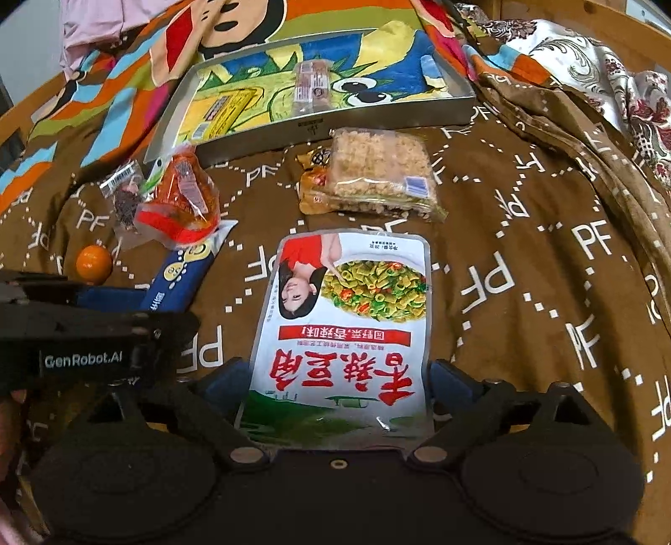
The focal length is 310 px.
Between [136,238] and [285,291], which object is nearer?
[285,291]

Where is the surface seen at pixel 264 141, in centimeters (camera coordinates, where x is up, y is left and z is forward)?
(14.0, 7.1, 26.9)

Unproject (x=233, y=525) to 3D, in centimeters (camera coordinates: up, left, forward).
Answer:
(-3.7, 1.7, 3.7)

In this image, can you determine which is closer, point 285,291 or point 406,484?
point 406,484

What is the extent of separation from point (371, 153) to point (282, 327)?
5.57 inches

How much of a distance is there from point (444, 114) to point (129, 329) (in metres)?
0.302

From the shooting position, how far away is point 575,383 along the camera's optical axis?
0.355 ft

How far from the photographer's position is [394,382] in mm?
123

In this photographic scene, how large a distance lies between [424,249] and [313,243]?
0.214 ft

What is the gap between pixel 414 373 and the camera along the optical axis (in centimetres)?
12.5

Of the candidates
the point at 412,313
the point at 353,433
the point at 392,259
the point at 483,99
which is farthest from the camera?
the point at 483,99

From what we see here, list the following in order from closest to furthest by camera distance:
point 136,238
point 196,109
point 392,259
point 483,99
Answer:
point 392,259 → point 136,238 → point 483,99 → point 196,109

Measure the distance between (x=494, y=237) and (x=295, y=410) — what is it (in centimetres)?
14.0

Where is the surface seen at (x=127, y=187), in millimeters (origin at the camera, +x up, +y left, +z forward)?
(104, 216, 254)

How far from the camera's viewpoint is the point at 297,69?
11.85 inches

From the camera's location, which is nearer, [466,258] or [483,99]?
[466,258]

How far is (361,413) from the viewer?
4.59 inches

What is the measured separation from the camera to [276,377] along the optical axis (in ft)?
0.422

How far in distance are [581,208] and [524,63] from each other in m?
0.276

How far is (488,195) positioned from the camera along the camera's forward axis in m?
0.189

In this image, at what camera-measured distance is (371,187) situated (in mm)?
187

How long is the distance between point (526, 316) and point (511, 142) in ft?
0.636

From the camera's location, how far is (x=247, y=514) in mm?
40
